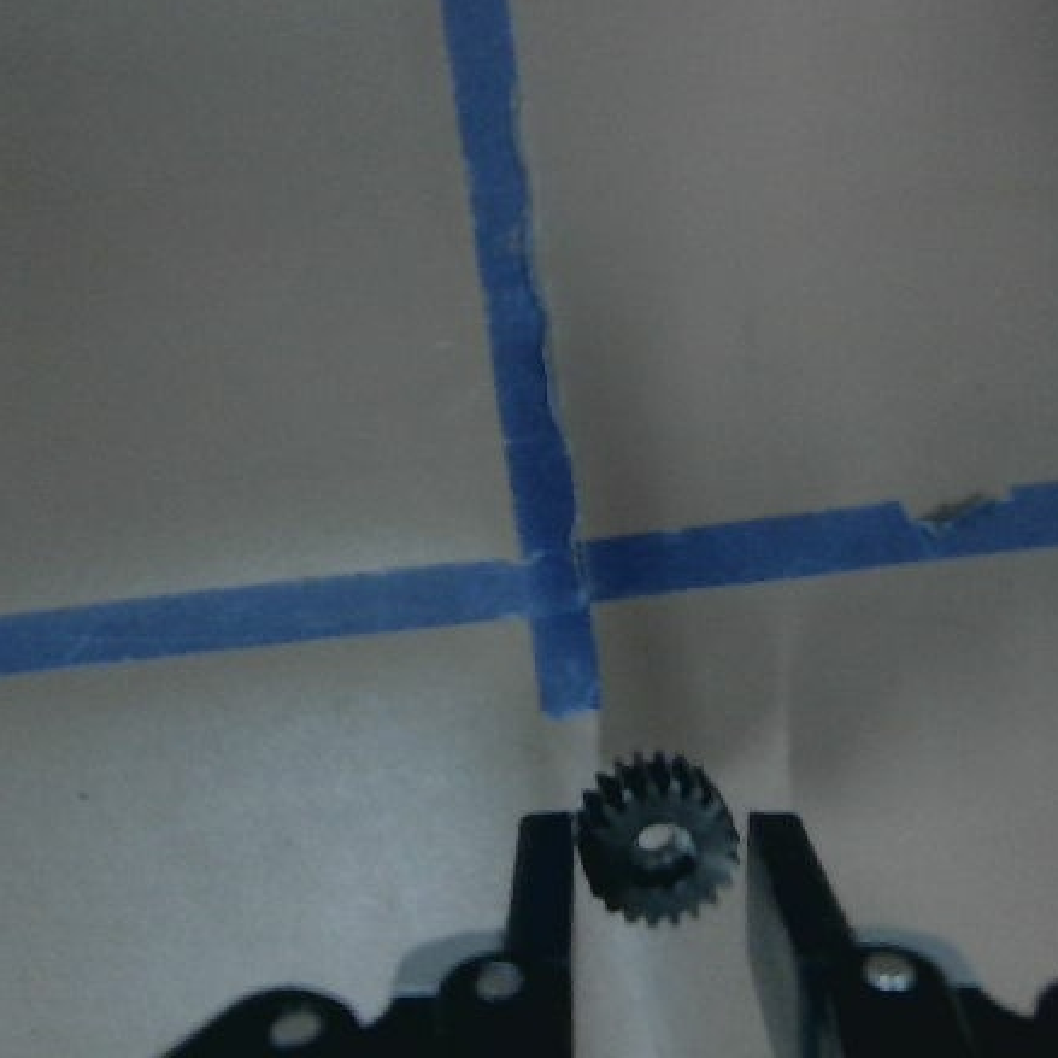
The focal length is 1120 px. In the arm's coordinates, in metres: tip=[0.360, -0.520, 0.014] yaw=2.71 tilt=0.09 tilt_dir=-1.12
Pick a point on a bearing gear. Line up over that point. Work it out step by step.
Bearing gear: at (654, 827)
Going straight down, the gripper lands at: (658, 879)
Error right in the picture ≈ 0.000 m
Error up in the picture ≈ 0.003 m
Picture right, in the arm's axes = (cos(yaw), sin(yaw)) = (cos(2.71), sin(2.71)) = (-0.908, 0.418)
Picture up, in the arm's axes = (-sin(yaw), cos(yaw)) = (-0.418, -0.908)
Move = error right × picture right + error up × picture up = 0.000 × (-0.908, 0.418) + 0.003 × (-0.418, -0.908) = (-0.001, -0.003) m
Goal = tip + move = (0.360, -0.520) + (-0.001, -0.003) = (0.359, -0.523) m
Distance to move = √((-0.001)² + (-0.003)²) = 0.003 m
Lined up before moving (within 0.02 m)? 0.003 < 0.02, so yes
